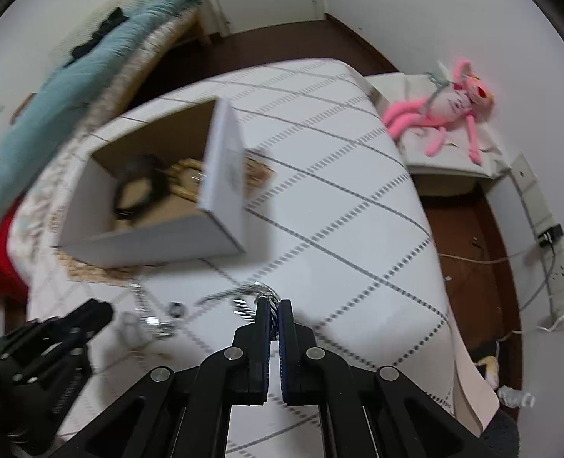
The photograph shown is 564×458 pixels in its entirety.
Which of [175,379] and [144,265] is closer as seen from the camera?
[175,379]

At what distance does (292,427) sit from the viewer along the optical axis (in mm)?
124

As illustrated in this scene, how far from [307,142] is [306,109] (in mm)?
59

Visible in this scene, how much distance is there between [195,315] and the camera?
0.559ft

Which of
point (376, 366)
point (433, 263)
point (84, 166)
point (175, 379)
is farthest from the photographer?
point (84, 166)

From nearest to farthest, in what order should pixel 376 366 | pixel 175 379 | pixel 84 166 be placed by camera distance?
1. pixel 175 379
2. pixel 376 366
3. pixel 84 166

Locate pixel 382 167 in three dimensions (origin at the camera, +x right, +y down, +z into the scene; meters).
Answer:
(0.092, -0.058, 0.200)

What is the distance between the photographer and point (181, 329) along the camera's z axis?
0.547 feet

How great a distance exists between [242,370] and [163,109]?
386mm

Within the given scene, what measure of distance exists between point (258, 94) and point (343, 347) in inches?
11.86

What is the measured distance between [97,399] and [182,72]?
1833mm

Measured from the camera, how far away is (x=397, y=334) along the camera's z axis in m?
0.141

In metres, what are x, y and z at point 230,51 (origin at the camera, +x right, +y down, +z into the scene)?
(-0.355, -1.294, 1.335)

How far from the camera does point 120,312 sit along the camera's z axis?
180 millimetres

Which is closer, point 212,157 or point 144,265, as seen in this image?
point 212,157

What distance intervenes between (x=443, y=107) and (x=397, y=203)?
0.557 m

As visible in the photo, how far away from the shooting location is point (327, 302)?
16.0cm

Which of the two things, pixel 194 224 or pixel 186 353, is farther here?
pixel 186 353

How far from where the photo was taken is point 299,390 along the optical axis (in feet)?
0.191

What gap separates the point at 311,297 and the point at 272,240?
2.14 inches

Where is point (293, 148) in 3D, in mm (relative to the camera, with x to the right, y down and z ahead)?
(12, -80, 226)

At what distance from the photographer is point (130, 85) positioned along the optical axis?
57.8cm

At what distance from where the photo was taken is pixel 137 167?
0.187m
